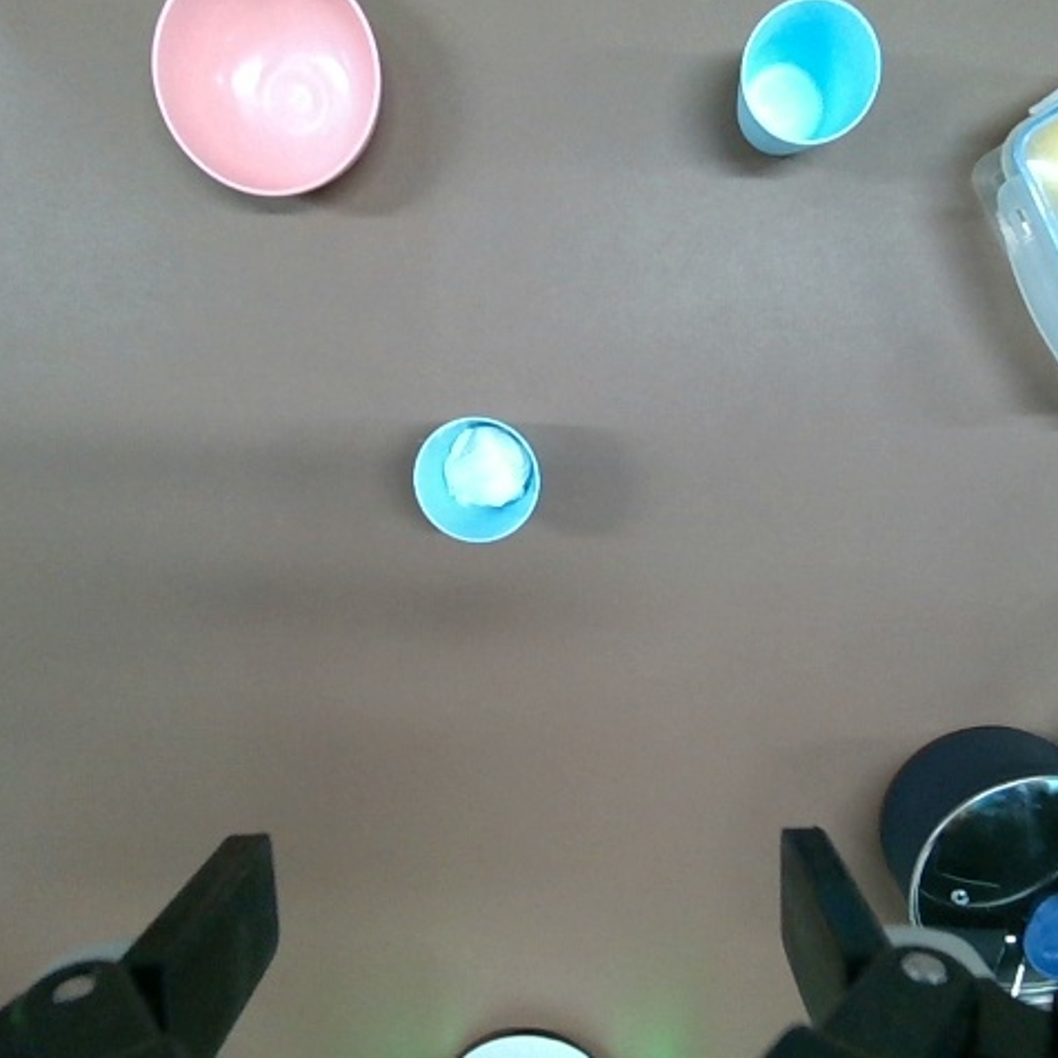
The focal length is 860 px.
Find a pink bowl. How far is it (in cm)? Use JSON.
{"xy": [270, 85], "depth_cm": 54.2}
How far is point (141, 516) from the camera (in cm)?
61.4
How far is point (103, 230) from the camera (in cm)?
56.9
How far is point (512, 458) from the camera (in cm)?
59.5
